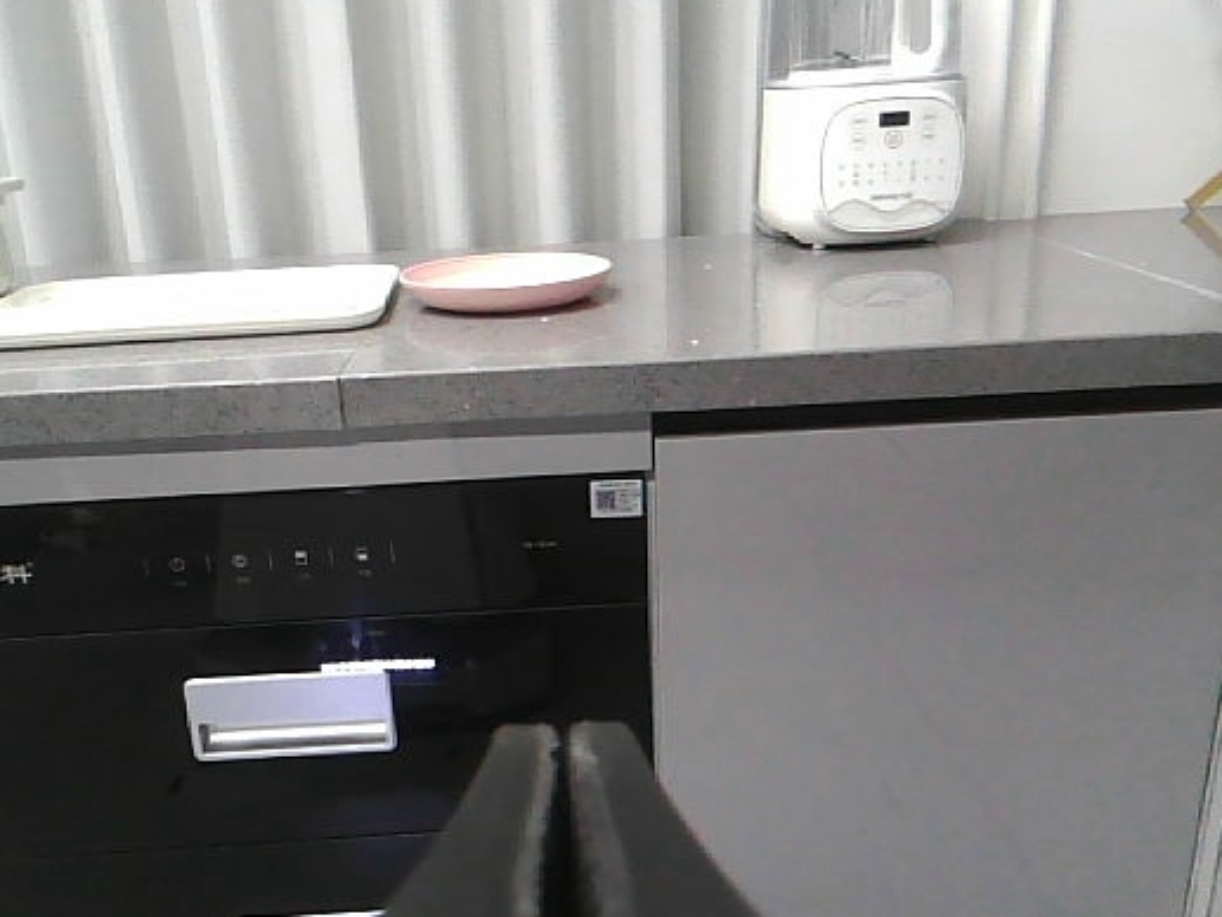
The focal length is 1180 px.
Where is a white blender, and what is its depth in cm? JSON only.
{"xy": [861, 95], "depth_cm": 118.2}
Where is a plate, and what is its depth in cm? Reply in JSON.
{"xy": [336, 296], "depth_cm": 108.9}
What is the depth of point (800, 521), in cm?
89.5
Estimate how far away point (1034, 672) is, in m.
0.947
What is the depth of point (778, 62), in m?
1.388
